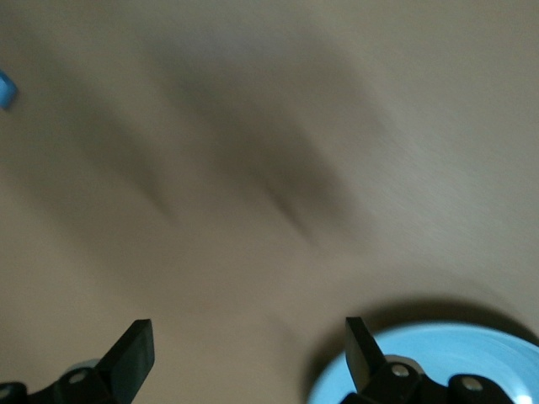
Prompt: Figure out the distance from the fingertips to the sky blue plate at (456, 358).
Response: 6.6 inches

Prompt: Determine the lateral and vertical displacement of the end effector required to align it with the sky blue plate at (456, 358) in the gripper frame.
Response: right: 5.7 inches, down: 2.3 inches

